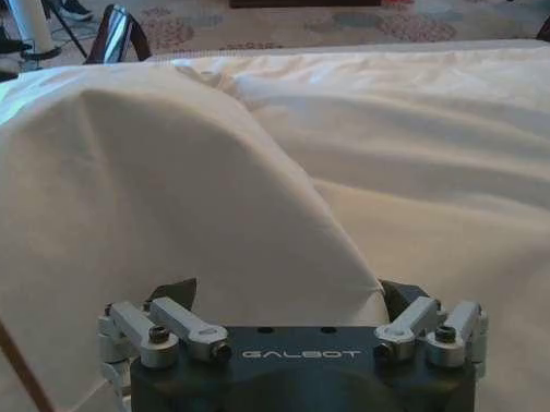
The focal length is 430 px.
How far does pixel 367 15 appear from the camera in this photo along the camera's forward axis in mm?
3089

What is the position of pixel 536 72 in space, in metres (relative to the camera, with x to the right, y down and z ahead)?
(0.551, -0.283, 0.897)

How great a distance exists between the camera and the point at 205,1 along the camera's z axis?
10.803ft

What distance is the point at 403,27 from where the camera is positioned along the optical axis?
2.922 m

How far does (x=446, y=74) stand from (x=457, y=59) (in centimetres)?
12.1

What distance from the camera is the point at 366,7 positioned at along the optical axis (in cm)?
324.8

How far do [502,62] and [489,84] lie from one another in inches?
6.42

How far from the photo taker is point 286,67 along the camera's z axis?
0.899 metres

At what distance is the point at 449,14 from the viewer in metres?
3.151

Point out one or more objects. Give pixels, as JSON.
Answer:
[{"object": "pillow", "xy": [140, 222]}]

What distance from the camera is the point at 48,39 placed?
8.154ft

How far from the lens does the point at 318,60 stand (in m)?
0.912

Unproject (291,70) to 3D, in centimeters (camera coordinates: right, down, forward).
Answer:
(3.5, -28.7, 89.0)

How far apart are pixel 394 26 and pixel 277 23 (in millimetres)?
808

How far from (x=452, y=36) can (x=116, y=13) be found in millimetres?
2314
